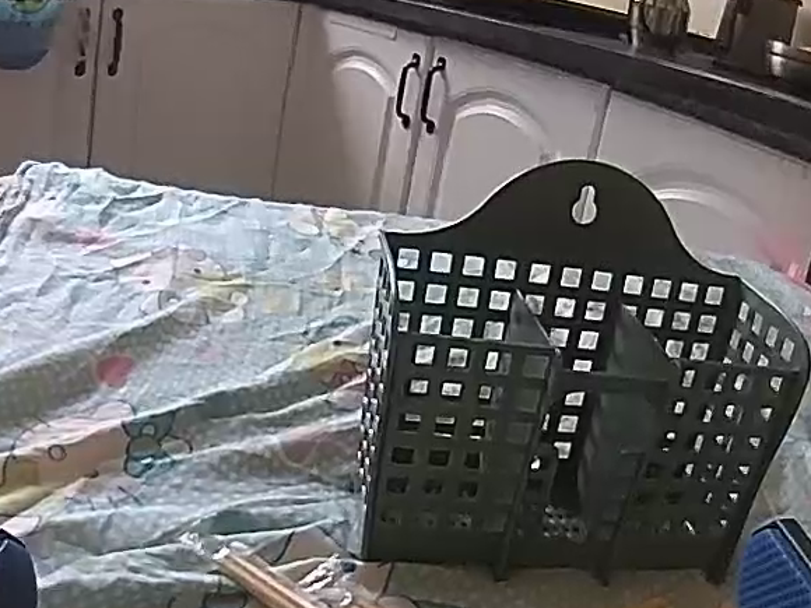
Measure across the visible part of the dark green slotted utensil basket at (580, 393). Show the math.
Real span ≈ 17.4 cm
Edges: (567, 565), (611, 166)
Span in the image = √((611 − 567)² + (565 − 166)²) = 401 px
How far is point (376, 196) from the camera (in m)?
1.536
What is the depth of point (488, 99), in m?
1.259
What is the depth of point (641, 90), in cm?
100.6
